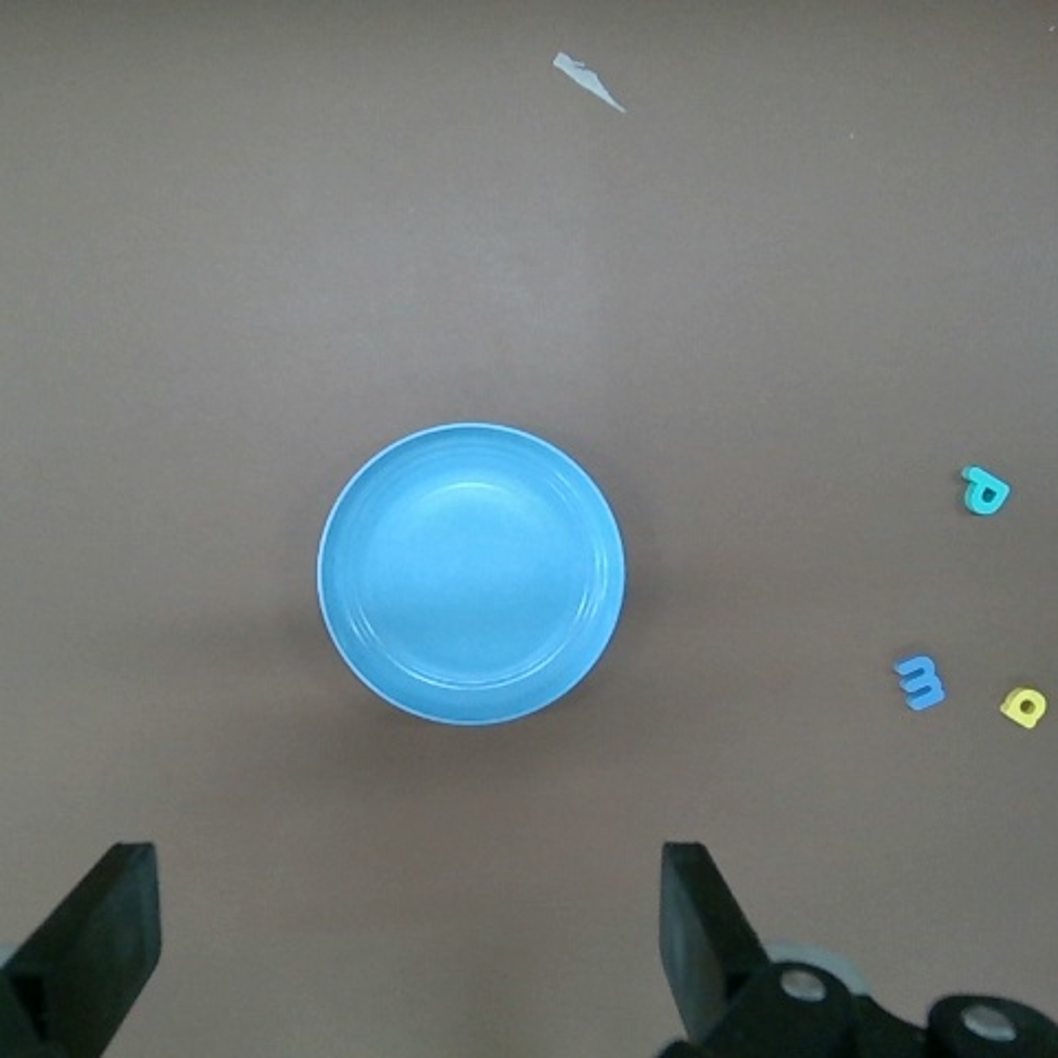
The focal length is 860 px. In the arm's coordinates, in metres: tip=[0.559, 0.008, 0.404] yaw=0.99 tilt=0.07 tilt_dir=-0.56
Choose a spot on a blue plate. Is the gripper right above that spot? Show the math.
Blue plate: at (470, 574)
Spot straight below the gripper: (448, 535)
Offset right in the picture ≈ 0.013 m
Offset up in the picture ≈ -0.026 m
Picture right, in the arm's axes = (cos(yaw), sin(yaw)) = (cos(0.99), sin(0.99)) = (0.549, 0.836)
Picture up, in the arm's axes = (-sin(yaw), cos(yaw)) = (-0.836, 0.549)
Move = offset right · picture right + offset up · picture up = 0.013 · (0.549, 0.836) + (-0.026) · (-0.836, 0.549) = (0.029, -0.003) m
Target = tip + move = (0.559, 0.008) + (0.029, -0.003) = (0.588, 0.005) m
Distance to move = √(0.029² + (-0.003)²) = 0.029 m
Lined up (within 0.02 m)? 0.029 ≥ 0.02, so no
